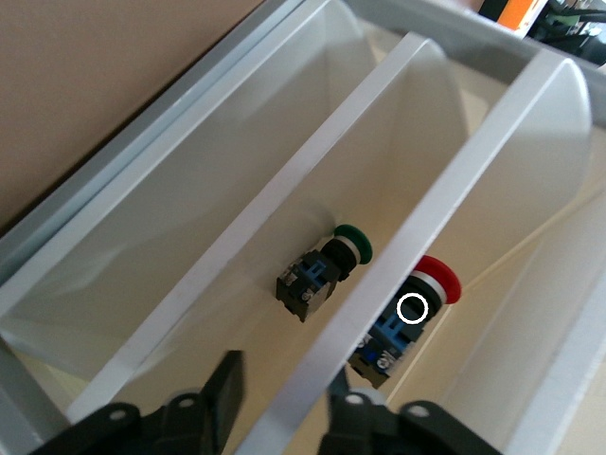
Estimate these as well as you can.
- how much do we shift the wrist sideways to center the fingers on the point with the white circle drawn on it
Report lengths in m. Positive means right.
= 0.075
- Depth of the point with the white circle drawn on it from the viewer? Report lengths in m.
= 0.223
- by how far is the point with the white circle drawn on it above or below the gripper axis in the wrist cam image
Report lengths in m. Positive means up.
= 0.010
